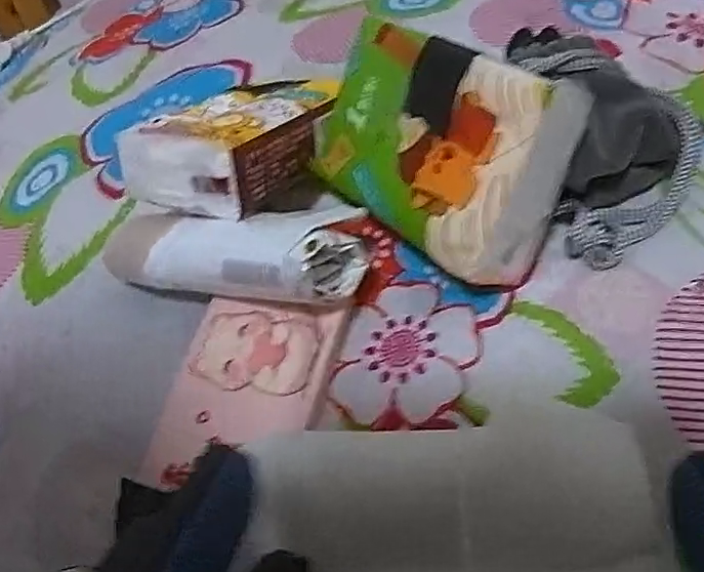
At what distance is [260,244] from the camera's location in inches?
6.18

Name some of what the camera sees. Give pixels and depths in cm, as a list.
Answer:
- grey pouch (621,120): 15.5 cm

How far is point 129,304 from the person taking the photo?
0.201 meters

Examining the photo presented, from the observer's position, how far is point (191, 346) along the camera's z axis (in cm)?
16.7

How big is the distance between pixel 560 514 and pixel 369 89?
122 mm

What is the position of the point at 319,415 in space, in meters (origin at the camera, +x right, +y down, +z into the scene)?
(-0.009, 0.032, 0.154)

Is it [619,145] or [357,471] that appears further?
[619,145]

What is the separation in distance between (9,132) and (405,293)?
0.281m

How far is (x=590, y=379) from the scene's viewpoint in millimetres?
141

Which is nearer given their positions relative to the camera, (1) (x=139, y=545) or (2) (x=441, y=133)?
(1) (x=139, y=545)

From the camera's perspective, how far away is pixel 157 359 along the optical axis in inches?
7.16

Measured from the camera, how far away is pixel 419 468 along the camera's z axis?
0.361 ft

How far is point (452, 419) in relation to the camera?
0.476 ft

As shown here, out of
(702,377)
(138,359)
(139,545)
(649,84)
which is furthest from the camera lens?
(649,84)

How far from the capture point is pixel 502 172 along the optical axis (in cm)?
14.0

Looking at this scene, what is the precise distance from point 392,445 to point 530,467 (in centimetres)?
2.5

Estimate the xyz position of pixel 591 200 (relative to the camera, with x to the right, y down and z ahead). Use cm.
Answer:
(6.5, -2.4, 16.2)

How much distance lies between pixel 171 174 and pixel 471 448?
0.116m
